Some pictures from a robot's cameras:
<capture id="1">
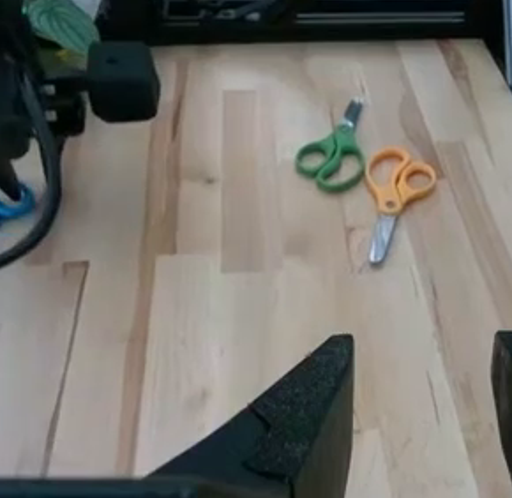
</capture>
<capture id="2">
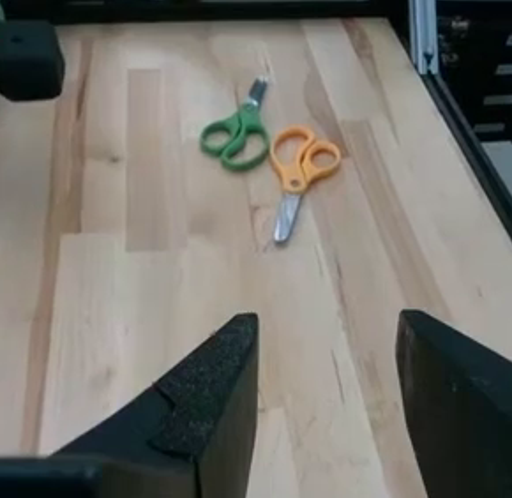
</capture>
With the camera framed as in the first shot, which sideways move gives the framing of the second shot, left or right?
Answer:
Right.
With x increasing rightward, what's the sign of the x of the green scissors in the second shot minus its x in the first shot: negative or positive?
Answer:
Negative.
